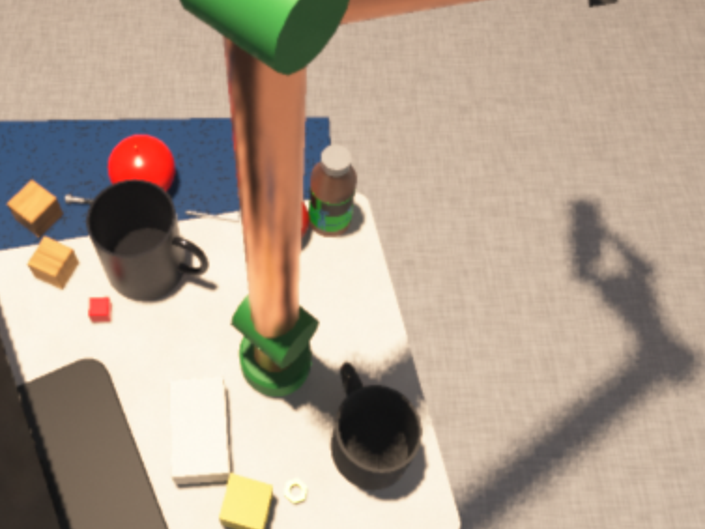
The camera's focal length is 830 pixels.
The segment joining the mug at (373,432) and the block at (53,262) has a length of 37.9 cm.
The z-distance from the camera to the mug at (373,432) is 85.3 cm.
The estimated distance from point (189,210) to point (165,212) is 7.5 cm.
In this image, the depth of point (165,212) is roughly 87.5 cm.
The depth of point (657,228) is 188.1 cm.
